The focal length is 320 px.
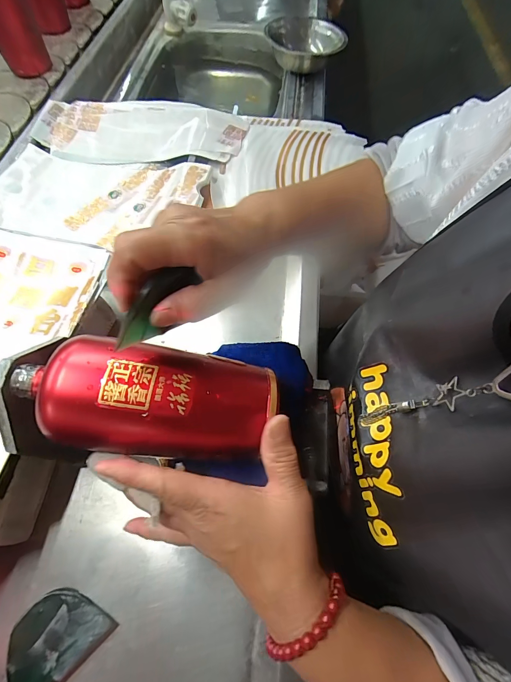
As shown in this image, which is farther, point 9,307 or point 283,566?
point 9,307

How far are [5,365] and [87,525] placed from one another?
0.169m

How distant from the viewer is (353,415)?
24.9 centimetres

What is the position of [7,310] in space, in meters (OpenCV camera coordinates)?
(-0.266, -0.033, 0.342)

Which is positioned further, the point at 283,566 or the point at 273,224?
the point at 273,224

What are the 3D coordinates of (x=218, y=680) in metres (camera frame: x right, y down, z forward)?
(-0.029, 0.267, 0.251)

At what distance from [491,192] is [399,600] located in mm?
307

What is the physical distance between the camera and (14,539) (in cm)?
27.3

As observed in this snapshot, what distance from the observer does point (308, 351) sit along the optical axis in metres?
0.392

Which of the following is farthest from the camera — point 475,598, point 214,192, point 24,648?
point 214,192

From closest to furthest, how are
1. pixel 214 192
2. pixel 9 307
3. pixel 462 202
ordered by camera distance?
pixel 462 202
pixel 9 307
pixel 214 192

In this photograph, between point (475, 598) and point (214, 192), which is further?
point (214, 192)

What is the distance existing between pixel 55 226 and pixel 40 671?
0.481 meters

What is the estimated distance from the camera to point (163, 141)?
21.10 inches

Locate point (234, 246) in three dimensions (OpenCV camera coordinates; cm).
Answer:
(-1.3, -5.8, 19.5)

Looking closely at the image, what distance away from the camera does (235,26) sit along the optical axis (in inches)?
31.07

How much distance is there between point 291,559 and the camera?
0.192m

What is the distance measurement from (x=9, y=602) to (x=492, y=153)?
50.7 centimetres

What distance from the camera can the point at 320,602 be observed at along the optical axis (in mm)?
191

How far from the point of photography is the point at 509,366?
166 millimetres

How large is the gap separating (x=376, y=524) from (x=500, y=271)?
182 millimetres

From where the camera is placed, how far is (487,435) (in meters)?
0.158
